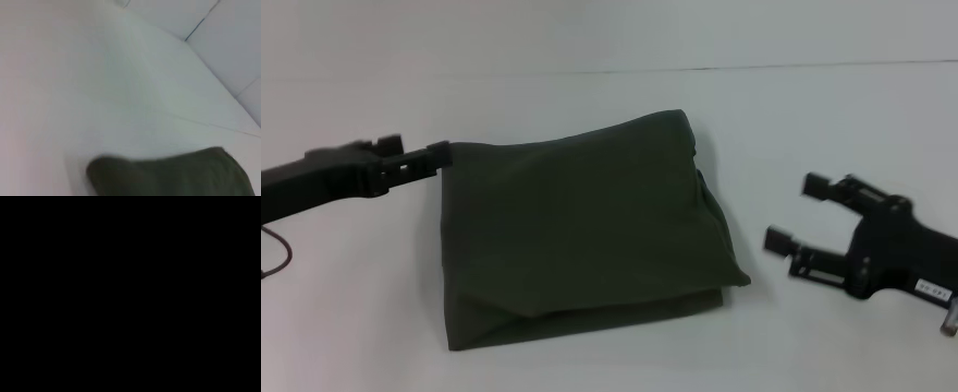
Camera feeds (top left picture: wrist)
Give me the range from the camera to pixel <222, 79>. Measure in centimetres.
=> Estimated at 100.3 cm.
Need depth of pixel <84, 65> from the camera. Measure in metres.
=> Pixel <84, 65> sits about 0.461 m away.
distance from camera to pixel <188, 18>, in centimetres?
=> About 106.0 cm from the camera.
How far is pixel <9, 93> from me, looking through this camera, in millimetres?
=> Its depth is about 305 mm.
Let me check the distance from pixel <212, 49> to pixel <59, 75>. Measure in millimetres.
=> Approximately 829 mm.
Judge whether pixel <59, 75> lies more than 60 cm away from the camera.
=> no
